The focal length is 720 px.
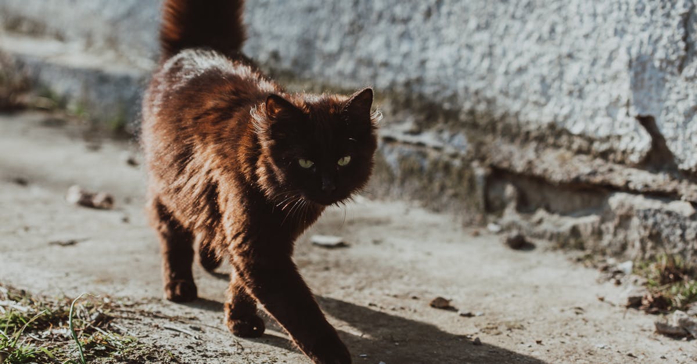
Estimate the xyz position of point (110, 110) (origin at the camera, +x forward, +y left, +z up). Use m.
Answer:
(5.88, 1.95, 0.58)

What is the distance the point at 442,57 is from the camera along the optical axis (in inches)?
165

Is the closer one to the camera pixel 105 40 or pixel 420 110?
pixel 420 110

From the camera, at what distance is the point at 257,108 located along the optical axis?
104 inches

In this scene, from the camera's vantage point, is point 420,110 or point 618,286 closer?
point 618,286

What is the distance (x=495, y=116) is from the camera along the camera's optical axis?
13.3 ft

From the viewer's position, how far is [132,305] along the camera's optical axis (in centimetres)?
294

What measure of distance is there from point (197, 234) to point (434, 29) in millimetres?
2032

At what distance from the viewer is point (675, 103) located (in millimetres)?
3227

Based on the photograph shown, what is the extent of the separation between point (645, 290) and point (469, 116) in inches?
57.3

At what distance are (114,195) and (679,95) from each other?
325 cm

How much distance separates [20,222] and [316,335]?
2.19m

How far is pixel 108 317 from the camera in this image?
269 centimetres

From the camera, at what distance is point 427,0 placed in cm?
422

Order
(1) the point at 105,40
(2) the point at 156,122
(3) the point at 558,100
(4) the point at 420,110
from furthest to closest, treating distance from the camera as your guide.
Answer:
(1) the point at 105,40, (4) the point at 420,110, (3) the point at 558,100, (2) the point at 156,122

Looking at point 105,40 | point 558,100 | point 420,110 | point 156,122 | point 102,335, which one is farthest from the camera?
point 105,40

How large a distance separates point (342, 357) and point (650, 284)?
1595mm

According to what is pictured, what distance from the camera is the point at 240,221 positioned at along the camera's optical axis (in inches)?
101

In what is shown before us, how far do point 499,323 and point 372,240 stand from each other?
113 centimetres

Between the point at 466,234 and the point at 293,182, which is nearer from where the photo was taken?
the point at 293,182

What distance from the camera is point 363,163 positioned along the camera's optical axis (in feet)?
8.84

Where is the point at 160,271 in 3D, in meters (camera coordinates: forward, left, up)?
(3.39, 0.89, -0.42)

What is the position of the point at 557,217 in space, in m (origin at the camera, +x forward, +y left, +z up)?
(3.85, -1.12, -0.19)
